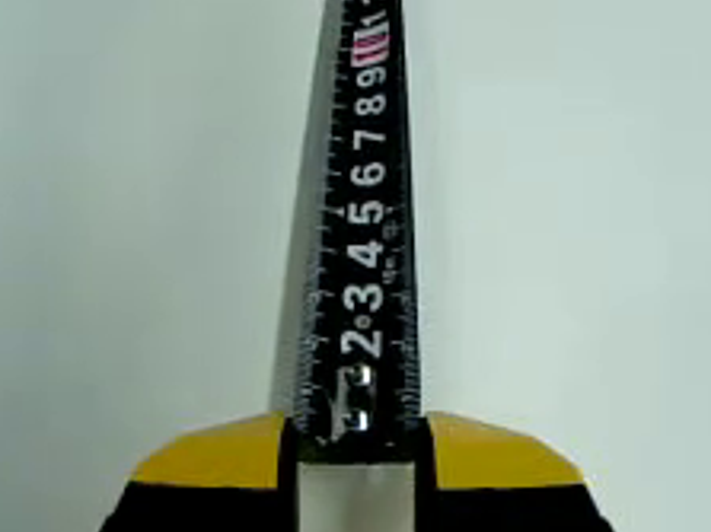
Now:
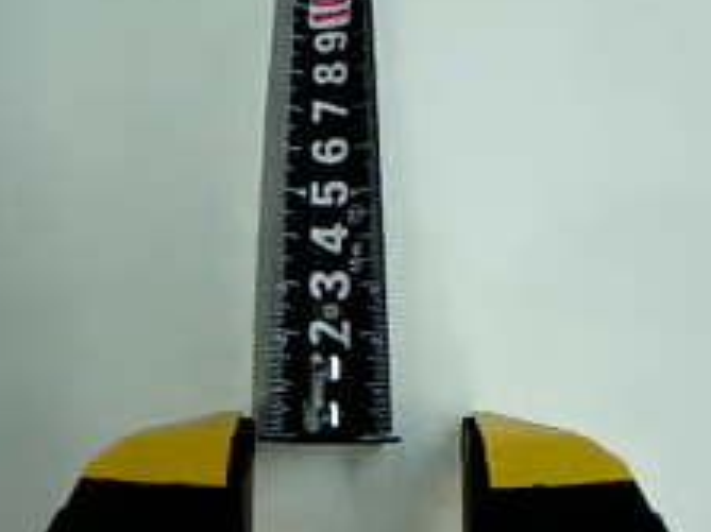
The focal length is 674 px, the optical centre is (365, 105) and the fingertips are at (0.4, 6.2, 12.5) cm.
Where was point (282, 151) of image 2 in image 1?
[321, 175]
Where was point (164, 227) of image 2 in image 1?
[206, 245]
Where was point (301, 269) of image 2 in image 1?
[335, 281]
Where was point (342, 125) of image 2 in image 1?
[380, 151]
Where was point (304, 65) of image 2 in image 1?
[345, 100]
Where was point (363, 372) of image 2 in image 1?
[393, 379]
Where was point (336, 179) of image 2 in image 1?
[373, 200]
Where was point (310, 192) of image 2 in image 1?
[348, 212]
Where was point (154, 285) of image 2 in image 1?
[196, 297]
